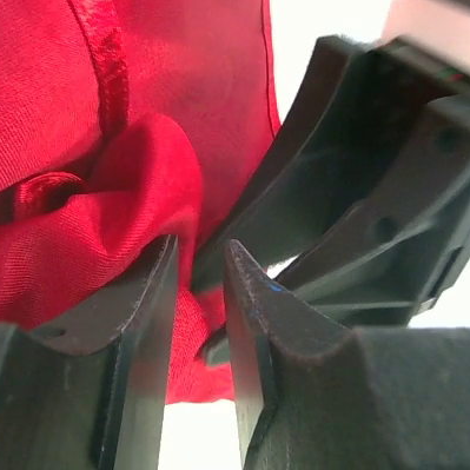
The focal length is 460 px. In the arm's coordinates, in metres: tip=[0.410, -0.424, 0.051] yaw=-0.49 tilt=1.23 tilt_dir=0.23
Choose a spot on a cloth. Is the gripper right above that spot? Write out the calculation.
Cloth: pixel (81, 116)
Spot straight below the gripper: (120, 235)
Error right in the picture ~ -0.039 m
Error up in the picture ~ 0.043 m
Picture right, in the arm's axes = (cos(yaw), sin(yaw)) = (cos(-0.49), sin(-0.49)) = (0.882, -0.471)
Picture up, in the arm's axes = (-sin(yaw), cos(yaw)) = (0.471, 0.882)
Move = error right * picture right + error up * picture up = -0.039 * (0.882, -0.471) + 0.043 * (0.471, 0.882) = (-0.014, 0.056) m
Goal = tip + move = (0.410, -0.424) + (-0.014, 0.056) = (0.396, -0.368) m
Distance to move = sqrt((-0.014)**2 + 0.056**2) = 0.058 m
Lined up (within 0.02 m)? 0.058 >= 0.02, so no
